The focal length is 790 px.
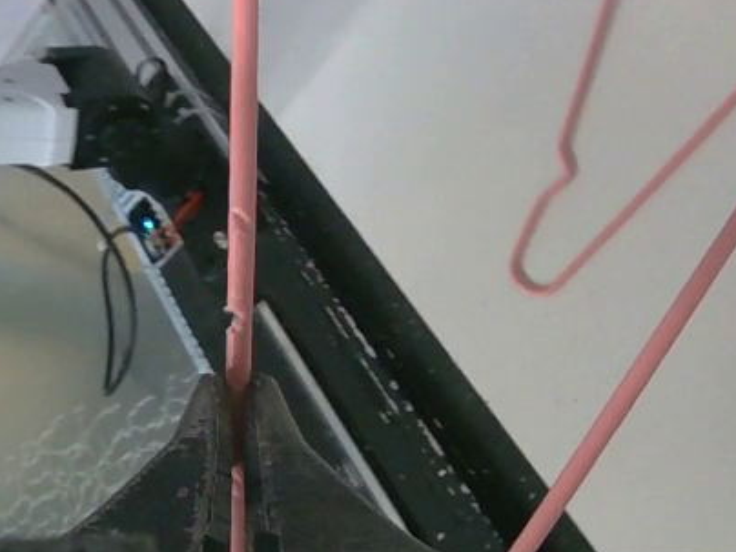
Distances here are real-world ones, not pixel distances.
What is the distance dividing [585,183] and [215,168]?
0.288 m

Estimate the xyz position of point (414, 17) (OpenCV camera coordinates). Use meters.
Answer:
(0.031, -0.185, 0.577)

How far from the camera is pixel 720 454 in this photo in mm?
438

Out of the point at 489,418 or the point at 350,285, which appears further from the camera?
the point at 350,285

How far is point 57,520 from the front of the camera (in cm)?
65.6

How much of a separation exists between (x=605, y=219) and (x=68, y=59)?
0.372 m

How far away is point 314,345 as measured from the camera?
56.4cm

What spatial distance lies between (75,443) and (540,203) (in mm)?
438

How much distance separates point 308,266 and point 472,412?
6.26 inches

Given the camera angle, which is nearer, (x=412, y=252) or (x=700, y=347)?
(x=700, y=347)

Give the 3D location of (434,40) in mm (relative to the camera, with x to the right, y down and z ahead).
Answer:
(44, -164, 566)

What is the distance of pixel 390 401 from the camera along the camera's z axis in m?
0.528

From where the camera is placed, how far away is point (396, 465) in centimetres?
51.8

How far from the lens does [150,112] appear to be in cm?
55.0

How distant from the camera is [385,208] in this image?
0.560 m

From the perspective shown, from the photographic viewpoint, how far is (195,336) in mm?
611

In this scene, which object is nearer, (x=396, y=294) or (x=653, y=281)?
(x=653, y=281)
